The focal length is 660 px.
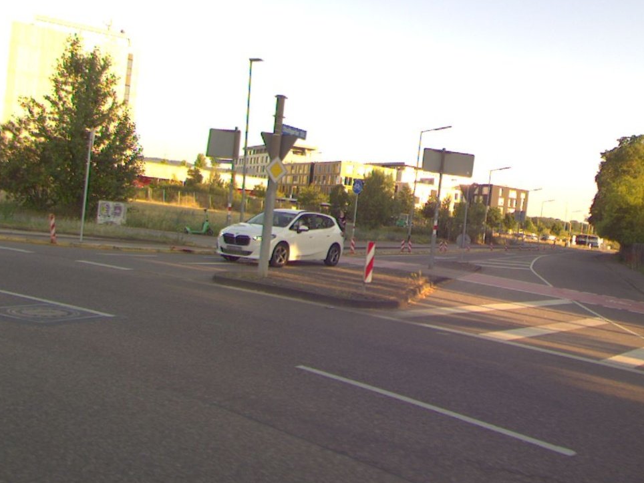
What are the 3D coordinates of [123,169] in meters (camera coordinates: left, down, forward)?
(8.76, -3.15, 32.16)

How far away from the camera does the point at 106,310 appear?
29.6 feet

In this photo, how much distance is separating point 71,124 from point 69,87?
75.3 inches

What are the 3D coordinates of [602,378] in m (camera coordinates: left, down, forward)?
(-3.44, 1.64, 7.67)

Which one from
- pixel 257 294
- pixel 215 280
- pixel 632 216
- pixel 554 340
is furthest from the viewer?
pixel 632 216

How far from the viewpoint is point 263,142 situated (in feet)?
46.4

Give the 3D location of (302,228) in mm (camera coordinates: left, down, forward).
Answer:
(469, -354, 18956)

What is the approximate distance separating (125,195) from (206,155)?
606 cm

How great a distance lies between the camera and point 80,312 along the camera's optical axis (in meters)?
8.61

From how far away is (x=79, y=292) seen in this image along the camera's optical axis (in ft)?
34.3

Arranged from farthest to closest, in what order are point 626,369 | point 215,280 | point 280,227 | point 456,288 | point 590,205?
point 590,205 → point 280,227 → point 456,288 → point 215,280 → point 626,369

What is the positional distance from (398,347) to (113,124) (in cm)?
2677

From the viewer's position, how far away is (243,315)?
9791mm

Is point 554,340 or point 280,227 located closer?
point 554,340

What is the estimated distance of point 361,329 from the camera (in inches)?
377

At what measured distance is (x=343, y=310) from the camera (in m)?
11.4

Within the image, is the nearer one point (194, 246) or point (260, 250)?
point (260, 250)

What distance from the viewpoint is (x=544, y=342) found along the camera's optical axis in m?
10.2

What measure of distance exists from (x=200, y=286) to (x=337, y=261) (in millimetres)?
8374

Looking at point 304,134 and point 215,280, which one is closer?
point 215,280

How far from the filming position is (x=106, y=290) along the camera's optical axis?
10.9 metres

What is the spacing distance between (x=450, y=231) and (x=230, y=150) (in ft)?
130

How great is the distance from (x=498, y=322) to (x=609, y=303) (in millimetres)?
8609
